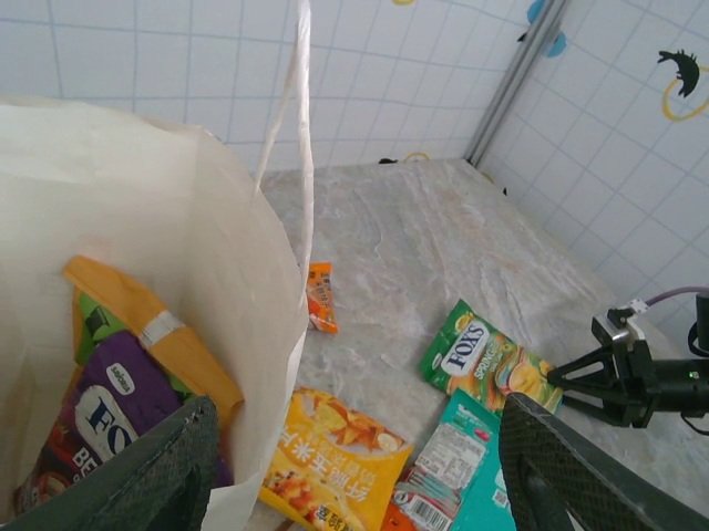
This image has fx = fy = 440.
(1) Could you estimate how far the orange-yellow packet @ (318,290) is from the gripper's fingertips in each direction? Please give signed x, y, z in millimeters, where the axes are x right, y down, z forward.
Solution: (-43, -6, 423)
